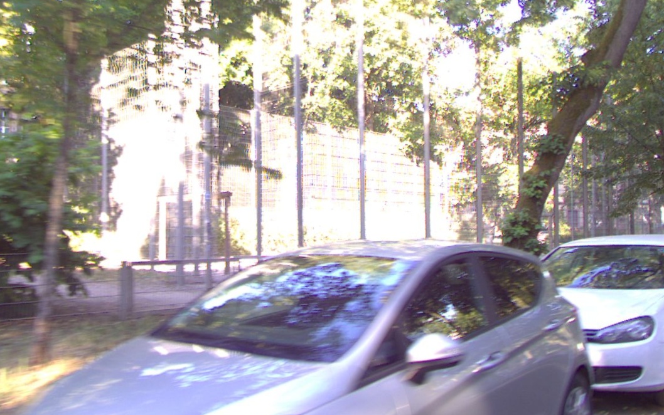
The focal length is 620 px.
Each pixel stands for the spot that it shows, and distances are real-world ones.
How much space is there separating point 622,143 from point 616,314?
64.0ft

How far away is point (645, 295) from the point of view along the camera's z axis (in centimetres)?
640

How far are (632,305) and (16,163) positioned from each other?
7286mm

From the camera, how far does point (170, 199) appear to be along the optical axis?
13123mm

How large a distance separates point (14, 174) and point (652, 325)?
6.98 meters

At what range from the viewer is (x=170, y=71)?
5.57 metres

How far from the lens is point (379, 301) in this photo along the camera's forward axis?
5.03m

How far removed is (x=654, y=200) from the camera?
94.4ft

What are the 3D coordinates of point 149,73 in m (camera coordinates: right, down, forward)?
(-1.97, -1.39, 6.53)

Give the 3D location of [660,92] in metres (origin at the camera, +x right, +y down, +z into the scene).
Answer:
(10.42, -3.54, 21.66)

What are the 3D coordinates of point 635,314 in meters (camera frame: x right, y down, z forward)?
(2.51, 0.87, 5.60)

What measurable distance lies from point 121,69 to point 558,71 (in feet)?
34.0

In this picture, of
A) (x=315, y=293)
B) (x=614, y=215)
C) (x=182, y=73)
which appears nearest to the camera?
(x=315, y=293)

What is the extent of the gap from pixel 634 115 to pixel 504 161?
5994 millimetres

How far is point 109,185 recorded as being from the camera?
21.5 m

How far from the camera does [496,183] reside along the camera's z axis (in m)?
17.9

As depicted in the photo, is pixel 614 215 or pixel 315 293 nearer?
pixel 315 293

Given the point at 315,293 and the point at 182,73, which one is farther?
the point at 182,73

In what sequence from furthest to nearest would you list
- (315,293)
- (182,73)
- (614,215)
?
(614,215), (182,73), (315,293)

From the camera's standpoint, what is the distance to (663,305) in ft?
18.9

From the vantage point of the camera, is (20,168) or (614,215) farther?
(614,215)

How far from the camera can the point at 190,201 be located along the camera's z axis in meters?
12.7

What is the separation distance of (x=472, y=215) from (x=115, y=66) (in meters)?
13.2
